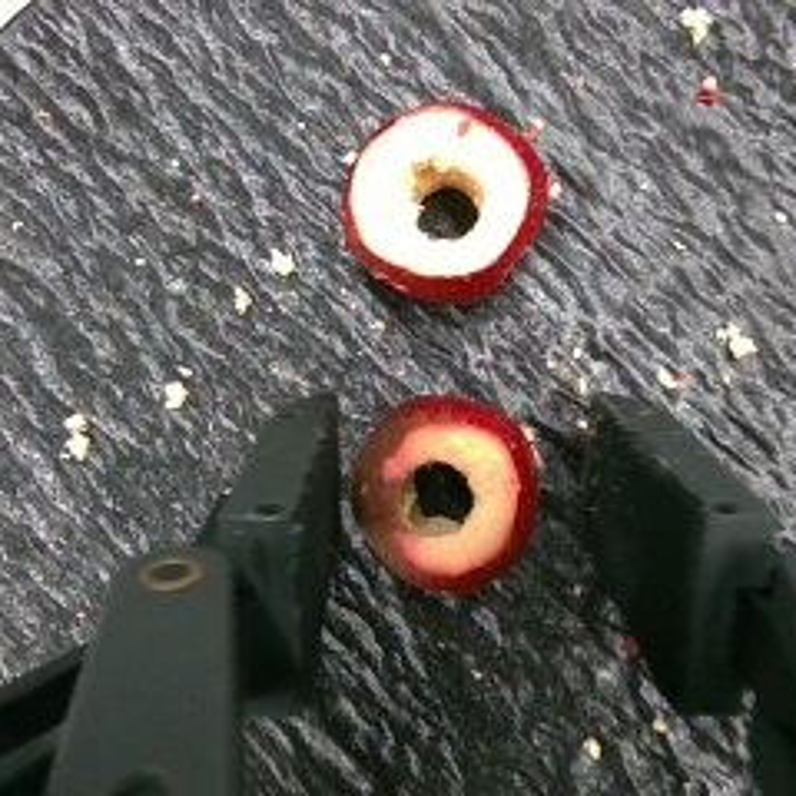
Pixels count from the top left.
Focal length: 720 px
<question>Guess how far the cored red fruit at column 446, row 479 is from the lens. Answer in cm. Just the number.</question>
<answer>10.8</answer>
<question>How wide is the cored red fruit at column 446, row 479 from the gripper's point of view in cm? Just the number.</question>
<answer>2.6</answer>
